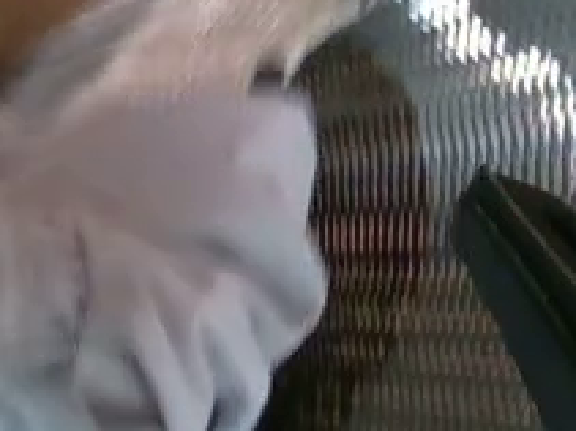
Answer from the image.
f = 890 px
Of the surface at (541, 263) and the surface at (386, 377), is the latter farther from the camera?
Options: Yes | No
Yes

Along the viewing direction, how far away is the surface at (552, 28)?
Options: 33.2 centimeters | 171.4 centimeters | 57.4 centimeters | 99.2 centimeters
57.4 centimeters

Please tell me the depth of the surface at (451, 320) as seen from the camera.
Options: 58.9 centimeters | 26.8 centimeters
58.9 centimeters

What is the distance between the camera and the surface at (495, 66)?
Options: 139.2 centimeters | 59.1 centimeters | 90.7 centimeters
59.1 centimeters

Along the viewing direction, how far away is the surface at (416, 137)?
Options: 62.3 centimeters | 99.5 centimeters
62.3 centimeters

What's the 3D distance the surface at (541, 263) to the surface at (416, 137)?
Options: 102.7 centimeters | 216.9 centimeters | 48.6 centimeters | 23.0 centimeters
48.6 centimeters

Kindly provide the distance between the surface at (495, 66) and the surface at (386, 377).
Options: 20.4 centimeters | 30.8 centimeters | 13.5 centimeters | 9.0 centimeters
20.4 centimeters

